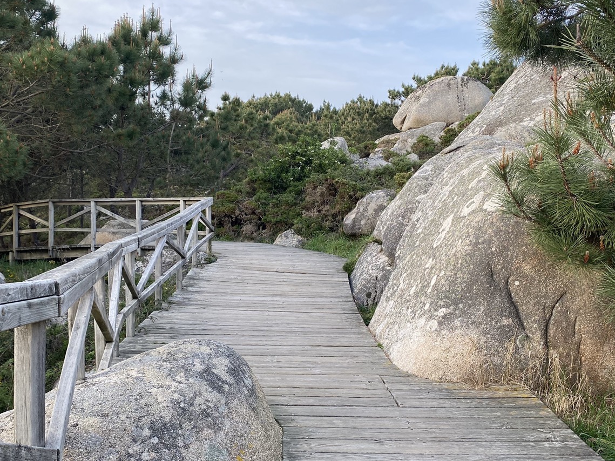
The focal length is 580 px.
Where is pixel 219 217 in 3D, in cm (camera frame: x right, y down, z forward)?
(-229, -33, 1513)

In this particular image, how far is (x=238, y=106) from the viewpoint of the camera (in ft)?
67.4

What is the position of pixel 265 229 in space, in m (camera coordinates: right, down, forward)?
(-1.05, -0.02, 14.45)

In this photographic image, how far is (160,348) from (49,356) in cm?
423

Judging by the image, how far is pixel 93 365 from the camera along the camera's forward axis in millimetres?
5702

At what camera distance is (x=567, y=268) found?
13.6 feet

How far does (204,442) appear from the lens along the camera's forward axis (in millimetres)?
2686

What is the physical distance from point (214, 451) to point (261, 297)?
478 centimetres

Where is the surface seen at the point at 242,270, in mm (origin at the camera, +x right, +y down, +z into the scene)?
(-1026, 624, 9117)

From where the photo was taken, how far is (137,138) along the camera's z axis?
1428 cm

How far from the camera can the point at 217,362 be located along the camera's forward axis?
10.6ft

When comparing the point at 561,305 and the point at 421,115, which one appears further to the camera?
the point at 421,115

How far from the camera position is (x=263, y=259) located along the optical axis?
10.3m

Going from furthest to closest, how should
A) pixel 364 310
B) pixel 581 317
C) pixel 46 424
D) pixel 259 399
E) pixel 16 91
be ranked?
1. pixel 16 91
2. pixel 364 310
3. pixel 581 317
4. pixel 259 399
5. pixel 46 424

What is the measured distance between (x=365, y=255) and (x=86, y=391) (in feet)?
20.0

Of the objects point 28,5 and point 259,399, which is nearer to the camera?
point 259,399

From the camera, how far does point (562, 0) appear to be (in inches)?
129

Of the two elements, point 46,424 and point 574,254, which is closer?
point 46,424

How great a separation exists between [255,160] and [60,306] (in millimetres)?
20327

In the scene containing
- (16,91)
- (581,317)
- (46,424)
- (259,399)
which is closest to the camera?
(46,424)

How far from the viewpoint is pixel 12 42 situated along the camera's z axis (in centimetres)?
1253

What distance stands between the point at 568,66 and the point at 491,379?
243cm

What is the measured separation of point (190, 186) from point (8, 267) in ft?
21.4
